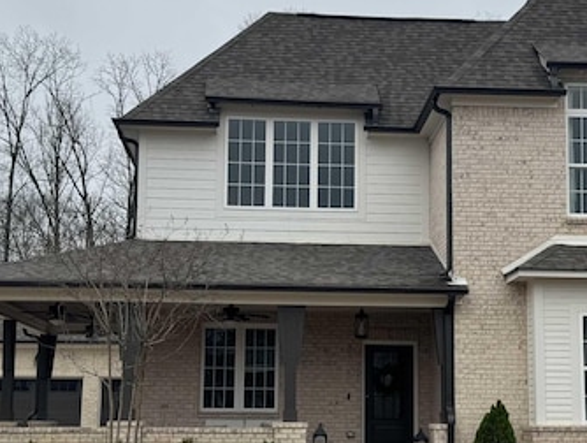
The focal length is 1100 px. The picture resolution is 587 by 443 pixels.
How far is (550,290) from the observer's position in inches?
684

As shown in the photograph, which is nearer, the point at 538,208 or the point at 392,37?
the point at 538,208

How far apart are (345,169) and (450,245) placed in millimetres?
3261

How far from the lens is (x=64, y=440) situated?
1754 cm

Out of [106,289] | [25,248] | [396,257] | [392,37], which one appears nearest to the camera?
[106,289]

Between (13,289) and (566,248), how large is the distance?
9.00 metres

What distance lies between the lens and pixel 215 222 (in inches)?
814

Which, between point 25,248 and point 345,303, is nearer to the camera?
point 345,303

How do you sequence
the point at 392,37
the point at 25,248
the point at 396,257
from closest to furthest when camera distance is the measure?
the point at 396,257 < the point at 392,37 < the point at 25,248

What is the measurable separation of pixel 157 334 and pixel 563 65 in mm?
8173

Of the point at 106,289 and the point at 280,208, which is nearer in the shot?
the point at 106,289

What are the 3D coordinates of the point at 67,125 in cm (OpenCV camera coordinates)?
(-895, -382, 4434)

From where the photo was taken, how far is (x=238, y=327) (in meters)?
20.8

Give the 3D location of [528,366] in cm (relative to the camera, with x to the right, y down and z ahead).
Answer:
(385, 239, 1783)

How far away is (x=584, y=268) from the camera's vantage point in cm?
1703

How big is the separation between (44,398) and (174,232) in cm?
502

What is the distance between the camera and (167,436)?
17.3m

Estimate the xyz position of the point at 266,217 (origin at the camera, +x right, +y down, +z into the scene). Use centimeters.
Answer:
(-51, -8, 2070)

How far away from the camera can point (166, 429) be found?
17.4 m

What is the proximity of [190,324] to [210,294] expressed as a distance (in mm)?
2875

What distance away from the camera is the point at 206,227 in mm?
20600

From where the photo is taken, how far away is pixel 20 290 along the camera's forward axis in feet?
58.8

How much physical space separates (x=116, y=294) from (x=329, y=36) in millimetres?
9316
